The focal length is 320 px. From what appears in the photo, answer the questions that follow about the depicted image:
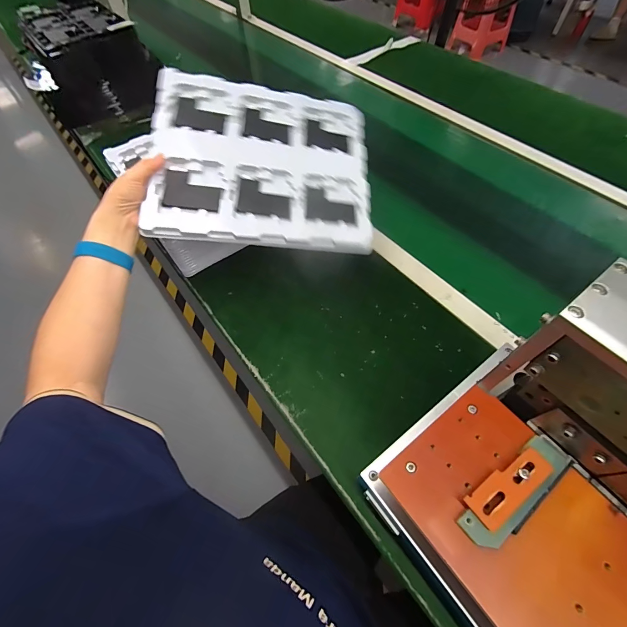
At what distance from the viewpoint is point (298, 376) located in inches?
17.96

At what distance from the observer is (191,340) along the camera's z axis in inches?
50.16

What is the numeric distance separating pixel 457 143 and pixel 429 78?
288 millimetres

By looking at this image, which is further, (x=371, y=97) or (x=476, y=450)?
(x=371, y=97)

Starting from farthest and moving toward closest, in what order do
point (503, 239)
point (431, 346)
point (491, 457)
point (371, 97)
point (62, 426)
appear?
point (371, 97)
point (503, 239)
point (431, 346)
point (491, 457)
point (62, 426)

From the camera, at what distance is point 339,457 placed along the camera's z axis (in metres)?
0.40

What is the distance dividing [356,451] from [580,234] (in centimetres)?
55.8

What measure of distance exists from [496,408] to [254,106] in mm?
545

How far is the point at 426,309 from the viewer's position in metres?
0.51

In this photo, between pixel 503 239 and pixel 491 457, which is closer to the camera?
pixel 491 457

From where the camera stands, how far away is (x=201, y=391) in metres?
0.99

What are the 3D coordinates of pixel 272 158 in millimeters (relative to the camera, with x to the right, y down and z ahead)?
(-62, -235, 483)

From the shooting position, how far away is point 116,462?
0.25m

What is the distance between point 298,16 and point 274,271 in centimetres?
130.4

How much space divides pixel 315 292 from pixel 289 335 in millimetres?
87

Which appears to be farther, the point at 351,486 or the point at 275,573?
the point at 351,486

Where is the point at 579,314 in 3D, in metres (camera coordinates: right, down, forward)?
(0.179, 0.000, 0.214)

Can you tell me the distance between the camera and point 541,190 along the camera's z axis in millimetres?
680

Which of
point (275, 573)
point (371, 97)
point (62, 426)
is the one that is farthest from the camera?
point (371, 97)

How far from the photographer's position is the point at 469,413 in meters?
0.31

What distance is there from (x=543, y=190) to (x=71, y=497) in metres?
0.88

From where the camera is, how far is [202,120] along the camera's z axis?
49.4 centimetres

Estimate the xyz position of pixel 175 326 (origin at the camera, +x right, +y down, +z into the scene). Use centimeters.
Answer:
(-54.3, 4.9, 125.2)
